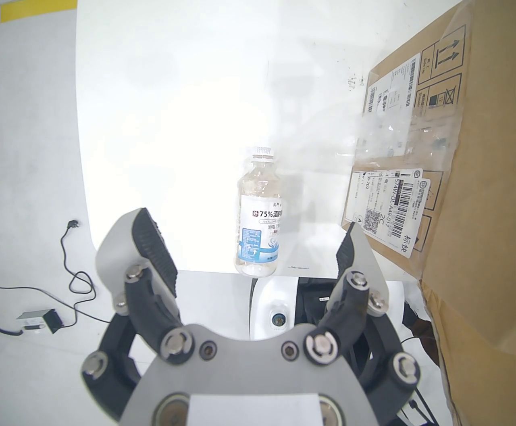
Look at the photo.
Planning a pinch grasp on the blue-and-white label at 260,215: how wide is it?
5.2 centimeters

